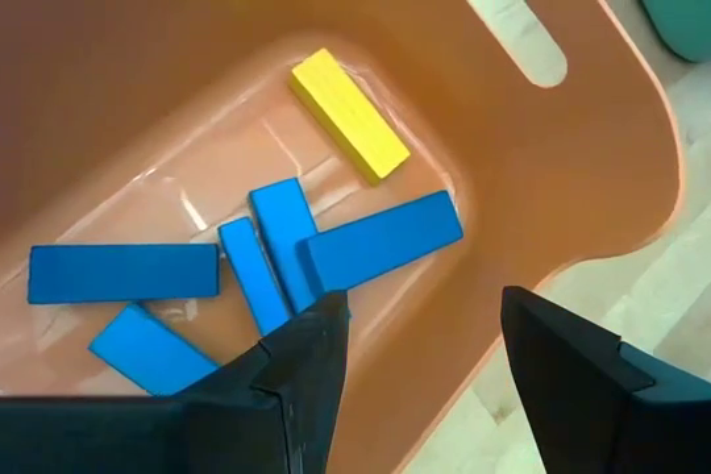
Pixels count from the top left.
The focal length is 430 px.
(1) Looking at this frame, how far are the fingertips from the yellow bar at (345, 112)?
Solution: 14.5 cm
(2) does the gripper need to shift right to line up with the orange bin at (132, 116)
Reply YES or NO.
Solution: NO
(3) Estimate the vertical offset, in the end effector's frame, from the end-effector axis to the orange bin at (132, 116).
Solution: up: 4.4 cm
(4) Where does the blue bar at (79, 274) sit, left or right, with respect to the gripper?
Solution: left
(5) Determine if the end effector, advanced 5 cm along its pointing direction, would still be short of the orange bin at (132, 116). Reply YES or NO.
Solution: YES
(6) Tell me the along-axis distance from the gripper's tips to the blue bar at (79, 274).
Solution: 6.4 cm
